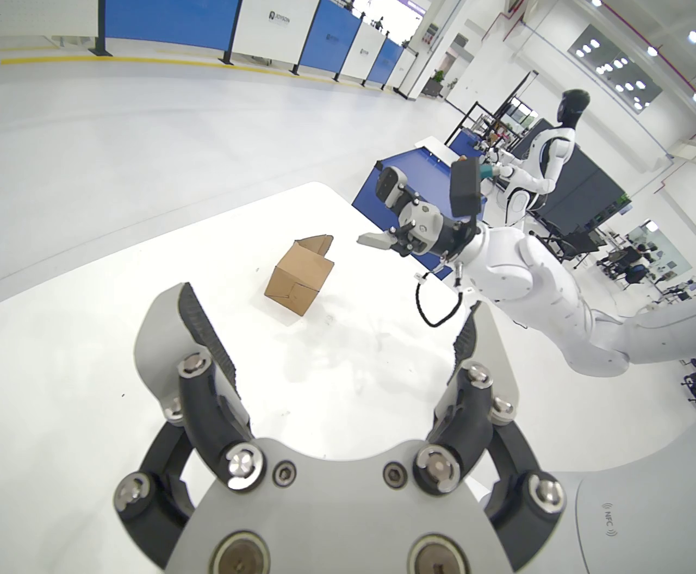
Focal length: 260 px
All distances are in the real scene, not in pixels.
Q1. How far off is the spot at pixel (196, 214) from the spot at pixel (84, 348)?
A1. 1.32m

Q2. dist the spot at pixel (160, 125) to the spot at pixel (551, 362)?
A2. 3.80m

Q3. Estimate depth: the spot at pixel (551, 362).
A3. 2.36m

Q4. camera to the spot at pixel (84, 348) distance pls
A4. 0.30m

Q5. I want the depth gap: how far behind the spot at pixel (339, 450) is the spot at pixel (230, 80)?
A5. 2.40m

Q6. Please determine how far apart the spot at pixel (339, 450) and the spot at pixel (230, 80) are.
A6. 3.73m

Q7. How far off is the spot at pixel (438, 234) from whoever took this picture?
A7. 0.36m

